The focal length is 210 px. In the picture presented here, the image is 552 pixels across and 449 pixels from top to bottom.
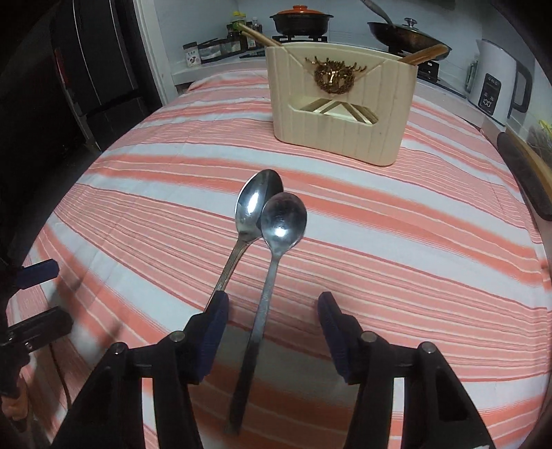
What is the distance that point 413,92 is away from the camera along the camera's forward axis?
0.14 metres

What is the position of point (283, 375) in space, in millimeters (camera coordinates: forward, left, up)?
(111, -7, -84)

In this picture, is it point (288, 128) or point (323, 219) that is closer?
point (323, 219)

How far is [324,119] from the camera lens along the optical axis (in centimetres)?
19.8

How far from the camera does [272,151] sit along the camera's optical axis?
23.9 cm

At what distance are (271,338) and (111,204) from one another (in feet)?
0.86

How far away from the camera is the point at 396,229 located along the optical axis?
0.530 feet

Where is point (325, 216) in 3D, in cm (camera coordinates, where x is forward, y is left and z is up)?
(17.6, -4.5, 1.9)

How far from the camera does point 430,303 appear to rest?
0.12 meters

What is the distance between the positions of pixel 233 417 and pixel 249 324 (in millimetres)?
66

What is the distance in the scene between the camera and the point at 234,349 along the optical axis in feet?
0.40

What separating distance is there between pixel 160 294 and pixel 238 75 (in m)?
0.59

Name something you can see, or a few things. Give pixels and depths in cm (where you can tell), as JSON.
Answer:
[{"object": "white kettle", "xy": [497, 86]}, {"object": "smaller spoon", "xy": [283, 219], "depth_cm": 15.5}, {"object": "dark fridge", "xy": [96, 69]}, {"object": "cream utensil holder", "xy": [340, 103], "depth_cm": 17.4}, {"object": "dark tray", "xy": [524, 172]}, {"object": "larger spoon", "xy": [257, 204], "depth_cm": 16.9}]

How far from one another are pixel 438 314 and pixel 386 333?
0.05m

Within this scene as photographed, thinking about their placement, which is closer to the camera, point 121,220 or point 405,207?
point 405,207

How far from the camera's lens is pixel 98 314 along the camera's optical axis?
0.456ft

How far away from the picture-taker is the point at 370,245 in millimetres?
156

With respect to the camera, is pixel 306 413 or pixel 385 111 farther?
pixel 385 111
